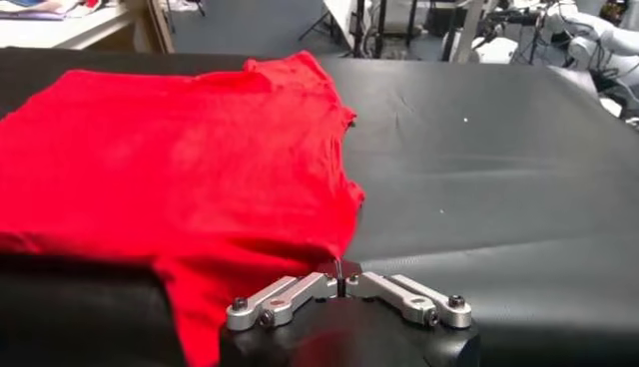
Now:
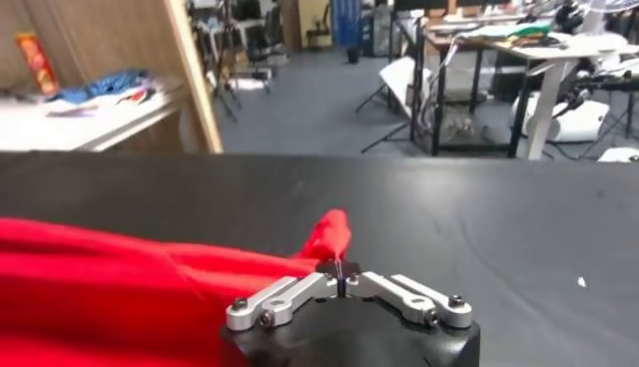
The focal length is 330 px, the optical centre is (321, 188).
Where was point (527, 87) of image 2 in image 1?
[455, 23]
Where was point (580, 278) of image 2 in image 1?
[464, 119]
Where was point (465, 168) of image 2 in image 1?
[403, 65]
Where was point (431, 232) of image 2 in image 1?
[381, 100]
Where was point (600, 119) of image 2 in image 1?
[510, 54]
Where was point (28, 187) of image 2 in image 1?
[35, 77]
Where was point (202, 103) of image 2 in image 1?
[157, 14]
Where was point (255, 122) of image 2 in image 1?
[193, 47]
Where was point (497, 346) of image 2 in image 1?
[418, 146]
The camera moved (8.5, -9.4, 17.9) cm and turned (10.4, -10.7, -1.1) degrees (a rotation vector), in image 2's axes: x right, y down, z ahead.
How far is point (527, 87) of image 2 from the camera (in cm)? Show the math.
Same point in image 1: (455, 23)
Lens distortion: small
With the camera's turn undone = (455, 23) rotated by (-10.4, 10.7, 1.1) degrees = (523, 84)
Parallax in x = 523 - 527 = -4 px, too small to triangulate
Depth by eye: about 187.5 cm
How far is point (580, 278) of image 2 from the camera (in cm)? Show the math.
Same point in image 1: (464, 119)
Lens distortion: small
With the camera's turn undone = (464, 119) rotated by (-10.4, 10.7, 1.1) degrees = (541, 180)
Parallax in y = 180 - 278 = -98 px
Pixels from centre = 180 - 188 = -8 px
Depth = (focal length * move down - pixels from centre * move ahead) / parallax = (330 * (-9.4) - (-8) * 17.9) / (-98) = (-3102 - (-143.2)) / (-98) = -2958.8 / (-98) = 30.2 cm
